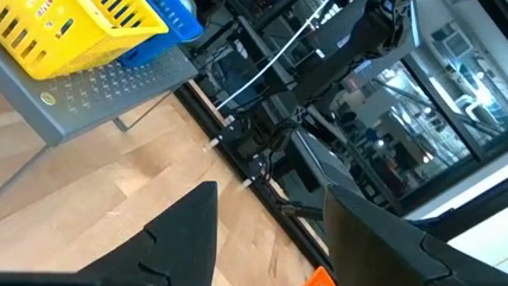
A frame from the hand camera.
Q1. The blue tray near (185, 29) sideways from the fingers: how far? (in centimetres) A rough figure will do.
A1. left: 5 cm

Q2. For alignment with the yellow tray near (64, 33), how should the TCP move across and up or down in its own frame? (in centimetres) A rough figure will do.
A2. left: 10 cm; up: 4 cm

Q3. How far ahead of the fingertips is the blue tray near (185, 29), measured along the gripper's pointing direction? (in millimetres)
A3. 242 mm

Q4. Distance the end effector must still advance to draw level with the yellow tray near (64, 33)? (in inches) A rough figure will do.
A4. 4 in

